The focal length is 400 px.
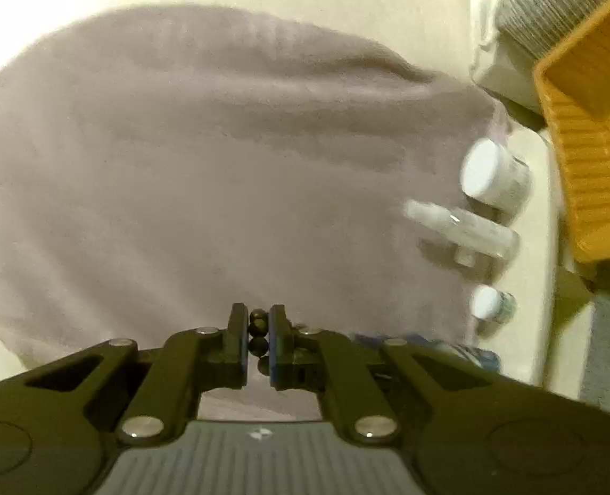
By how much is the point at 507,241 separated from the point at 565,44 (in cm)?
21.5

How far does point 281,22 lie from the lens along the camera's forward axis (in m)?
0.406

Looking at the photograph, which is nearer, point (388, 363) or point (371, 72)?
point (388, 363)

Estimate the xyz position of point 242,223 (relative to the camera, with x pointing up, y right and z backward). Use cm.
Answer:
(2.1, -5.6, -35.2)

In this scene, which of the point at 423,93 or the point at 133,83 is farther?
the point at 423,93

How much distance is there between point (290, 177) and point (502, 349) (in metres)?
0.267

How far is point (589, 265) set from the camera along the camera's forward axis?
1.147 ft

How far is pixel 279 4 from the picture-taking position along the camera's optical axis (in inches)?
18.49

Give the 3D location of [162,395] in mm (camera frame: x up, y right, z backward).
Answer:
(-29, -27, -69)

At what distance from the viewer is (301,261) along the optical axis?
0.358 meters

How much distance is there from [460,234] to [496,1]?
1.061ft

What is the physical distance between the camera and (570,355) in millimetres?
350

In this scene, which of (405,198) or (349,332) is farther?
(405,198)

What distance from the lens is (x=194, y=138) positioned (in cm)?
35.7

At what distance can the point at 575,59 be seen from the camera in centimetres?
31.0

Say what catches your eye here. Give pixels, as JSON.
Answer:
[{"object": "dark beaded necklace", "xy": [258, 336]}]

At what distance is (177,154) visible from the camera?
1.150 feet

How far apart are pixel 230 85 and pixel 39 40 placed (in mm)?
242
